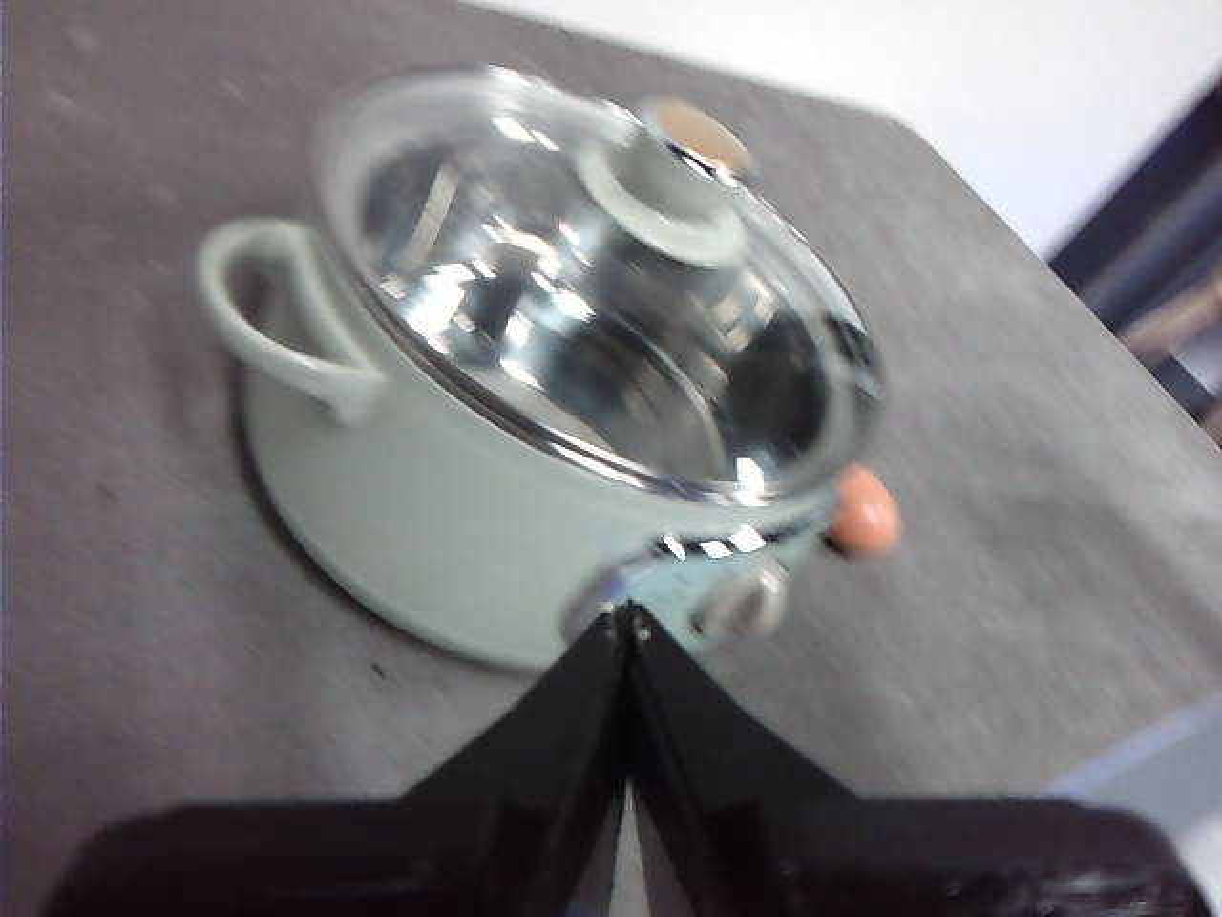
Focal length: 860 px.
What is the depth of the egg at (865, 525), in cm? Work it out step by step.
Physical size ≈ 4.9 cm
Endpoints: (858, 557), (878, 478)
Apparent size = sqrt((878 - 858)^2 + (557 - 478)^2) = 81 px
Depth = focal length * physical size / apparent size = 860 * 4.9 / 81 = 52.0 cm
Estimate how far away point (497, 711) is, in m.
0.345
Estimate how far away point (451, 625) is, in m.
0.310
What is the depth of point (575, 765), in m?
0.086
